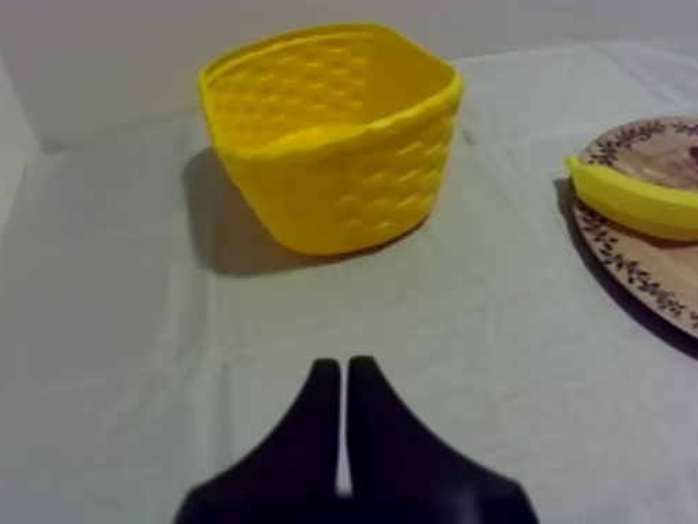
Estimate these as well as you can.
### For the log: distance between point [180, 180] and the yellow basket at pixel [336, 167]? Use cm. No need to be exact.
About 26 centimetres

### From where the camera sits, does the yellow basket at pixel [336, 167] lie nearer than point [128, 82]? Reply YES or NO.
YES

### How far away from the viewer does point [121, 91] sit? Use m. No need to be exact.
About 0.63 metres

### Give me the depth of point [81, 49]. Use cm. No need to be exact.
About 58 centimetres

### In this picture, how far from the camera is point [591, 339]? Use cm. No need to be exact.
About 33 centimetres

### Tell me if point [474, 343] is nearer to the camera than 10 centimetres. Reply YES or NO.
NO

